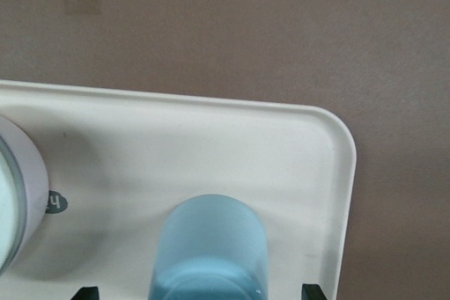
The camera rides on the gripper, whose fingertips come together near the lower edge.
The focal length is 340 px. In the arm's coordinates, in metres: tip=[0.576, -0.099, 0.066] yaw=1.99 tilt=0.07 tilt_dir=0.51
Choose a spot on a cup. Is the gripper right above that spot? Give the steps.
Cup: pixel (208, 295)
Where the gripper would land: (202, 291)
Error right in the picture ≈ 0.004 m
Error up in the picture ≈ 0.010 m
Picture right, in the arm's axes = (cos(yaw), sin(yaw)) = (cos(1.99), sin(1.99)) = (-0.407, 0.913)
Picture up, in the arm's axes = (-sin(yaw), cos(yaw)) = (-0.913, -0.407)
Move = error right × picture right + error up × picture up = 0.004 × (-0.407, 0.913) + 0.010 × (-0.913, -0.407) = (-0.011, 0.000) m
Goal = tip + move = (0.576, -0.099) + (-0.011, 0.000) = (0.565, -0.099) m
Distance to move = √((-0.011)² + 0.000²) = 0.011 m
Lined up (within 0.02 m)? 0.011 < 0.02, so yes
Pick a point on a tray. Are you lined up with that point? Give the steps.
Tray: pixel (128, 154)
Where the gripper would land: (202, 291)
Error right in the picture ≈ -0.052 m
Error up in the picture ≈ 0.058 m
Picture right, in the arm's axes = (cos(yaw), sin(yaw)) = (cos(1.99), sin(1.99)) = (-0.407, 0.913)
Picture up, in the arm's axes = (-sin(yaw), cos(yaw)) = (-0.913, -0.407)
Move = error right × picture right + error up × picture up = -0.052 × (-0.407, 0.913) + 0.058 × (-0.913, -0.407) = (-0.032, -0.071) m
Goal = tip + move = (0.576, -0.099) + (-0.032, -0.071) = (0.544, -0.170) m
Distance to move = √((-0.032)² + (-0.071)²) = 0.078 m
Lined up (within 0.02 m)? 0.078 ≥ 0.02, so no
